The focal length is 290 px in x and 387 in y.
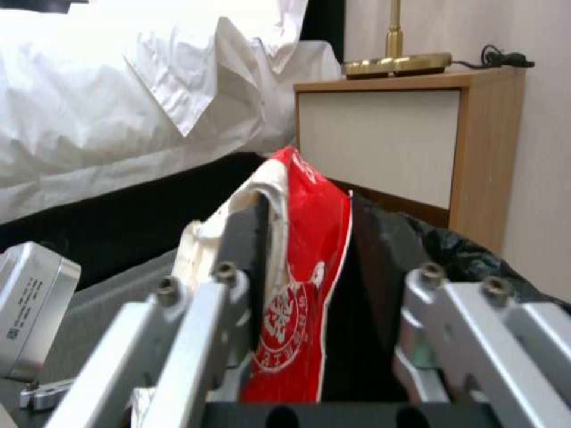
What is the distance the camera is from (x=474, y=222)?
54.7 cm

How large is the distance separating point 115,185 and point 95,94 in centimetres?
12.0

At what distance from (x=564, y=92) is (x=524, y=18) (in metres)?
0.144

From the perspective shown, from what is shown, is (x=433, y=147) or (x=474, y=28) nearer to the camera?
(x=433, y=147)

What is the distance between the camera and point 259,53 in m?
0.739

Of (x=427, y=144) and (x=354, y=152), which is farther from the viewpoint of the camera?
(x=354, y=152)

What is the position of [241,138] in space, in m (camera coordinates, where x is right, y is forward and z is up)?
(-0.096, 0.629, 0.122)

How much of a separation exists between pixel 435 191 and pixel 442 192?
12mm

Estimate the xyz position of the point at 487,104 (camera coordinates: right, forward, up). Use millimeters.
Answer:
(349, 496, 141)

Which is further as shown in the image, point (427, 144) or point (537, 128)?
point (537, 128)

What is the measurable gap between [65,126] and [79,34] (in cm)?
12.6

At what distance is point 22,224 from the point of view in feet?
1.507

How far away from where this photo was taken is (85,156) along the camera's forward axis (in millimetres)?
481

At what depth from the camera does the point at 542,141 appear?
0.628 metres

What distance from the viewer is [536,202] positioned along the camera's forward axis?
0.654 metres

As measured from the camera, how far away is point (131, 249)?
1.944 ft

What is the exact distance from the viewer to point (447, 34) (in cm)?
73.2

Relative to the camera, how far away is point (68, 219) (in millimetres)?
504

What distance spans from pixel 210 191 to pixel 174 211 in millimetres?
92

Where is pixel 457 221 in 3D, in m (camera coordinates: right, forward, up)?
(0.293, 0.490, -0.010)

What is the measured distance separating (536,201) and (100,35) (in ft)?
3.049
